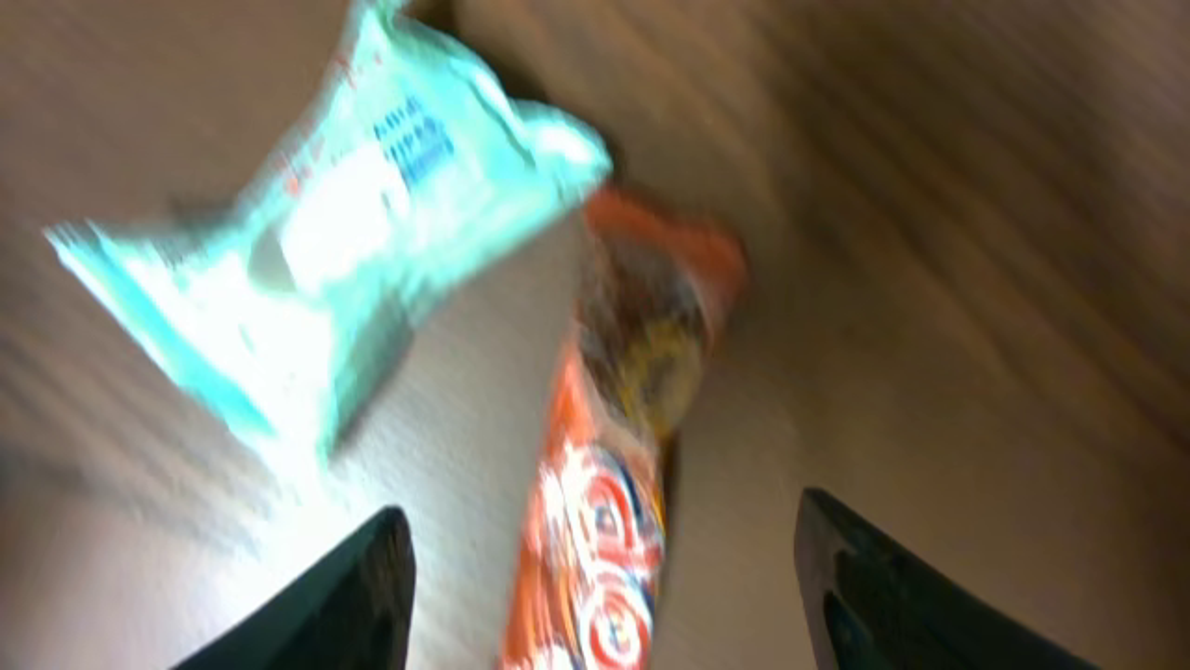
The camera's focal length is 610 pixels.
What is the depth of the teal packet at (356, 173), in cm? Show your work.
Real size ≈ 11.9 cm
Opposite edges: (163, 370), (474, 54)
Apparent size = √((474 - 163)² + (370 - 54)²) = 443 px
Distance from the camera = focal length × real size / apparent size = 610 × 11.9 / 443 = 16.4 cm
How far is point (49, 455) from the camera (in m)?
0.183
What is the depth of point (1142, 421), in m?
0.200
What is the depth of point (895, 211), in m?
0.193
